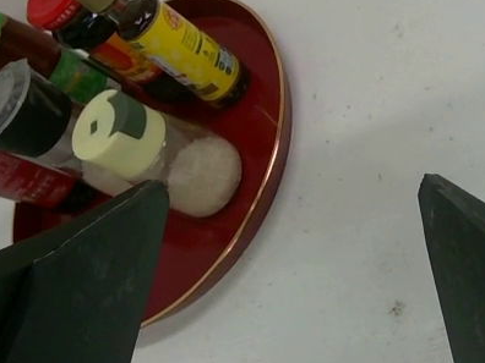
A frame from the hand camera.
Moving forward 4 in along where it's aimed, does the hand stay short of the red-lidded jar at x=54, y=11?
yes
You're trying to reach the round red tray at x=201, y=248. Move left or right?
left
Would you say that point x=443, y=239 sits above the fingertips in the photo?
no
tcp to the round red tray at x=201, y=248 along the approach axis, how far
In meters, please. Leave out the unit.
0.074
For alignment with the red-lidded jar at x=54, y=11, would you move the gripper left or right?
left
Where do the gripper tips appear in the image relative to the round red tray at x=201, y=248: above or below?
above
